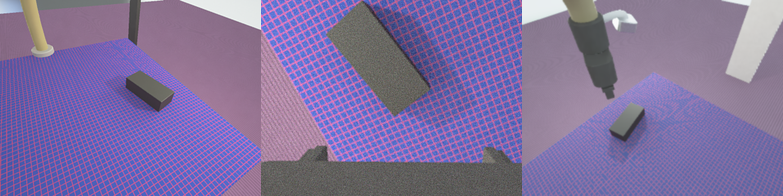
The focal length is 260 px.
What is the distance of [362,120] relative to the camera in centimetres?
45.8

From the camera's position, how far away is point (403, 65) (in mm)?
381

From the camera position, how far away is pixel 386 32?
37.4cm

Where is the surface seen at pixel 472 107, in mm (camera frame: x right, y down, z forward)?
(138, 16, 433)

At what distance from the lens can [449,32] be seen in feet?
1.35

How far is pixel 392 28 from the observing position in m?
0.42

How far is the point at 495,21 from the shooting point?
400 millimetres

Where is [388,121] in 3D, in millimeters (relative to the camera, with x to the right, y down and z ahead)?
(-5, 43, 454)

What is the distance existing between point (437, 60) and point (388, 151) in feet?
0.60

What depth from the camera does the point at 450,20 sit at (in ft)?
1.33

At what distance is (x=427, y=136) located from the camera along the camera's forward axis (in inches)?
17.83

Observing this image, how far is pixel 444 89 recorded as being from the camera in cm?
43.1

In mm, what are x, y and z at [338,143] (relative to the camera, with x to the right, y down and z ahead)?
(-98, 85, 474)
